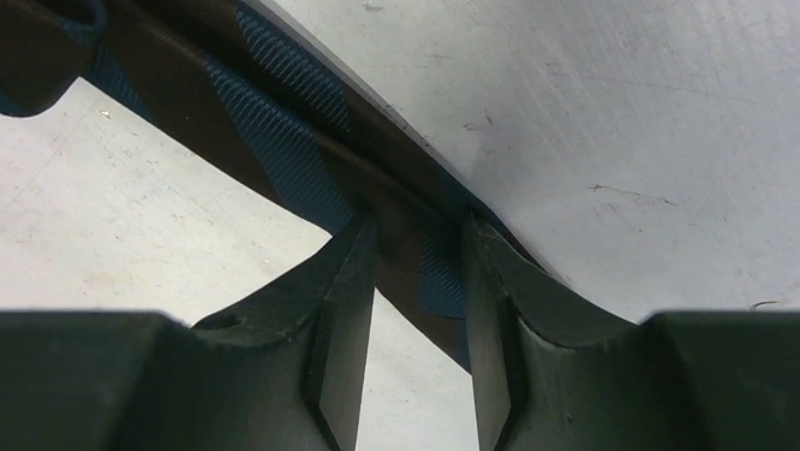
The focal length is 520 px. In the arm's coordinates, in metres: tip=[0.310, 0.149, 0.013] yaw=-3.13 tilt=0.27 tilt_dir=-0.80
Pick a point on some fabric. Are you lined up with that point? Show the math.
Fabric: pixel (63, 0)
Where the gripper would land: (418, 225)
Gap right in the image ≈ -0.065 m
Gap up in the image ≈ 0.070 m
Image right, in the arm's axes = (cos(yaw), sin(yaw)) = (cos(-3.13), sin(-3.13)) = (-1.000, -0.012)
Image up, in the arm's axes = (-sin(yaw), cos(yaw)) = (0.012, -1.000)
Move = gap right × image right + gap up × image up = -0.065 × (-1.000, -0.012) + 0.070 × (0.012, -1.000) = (0.066, -0.069) m
New position = tip + move = (0.310, 0.149) + (0.066, -0.069) = (0.376, 0.080) m
Distance to move = √(0.066² + (-0.069)²) = 0.095 m
Lined up (within 0.02 m)? 0.095 ≥ 0.02, so no
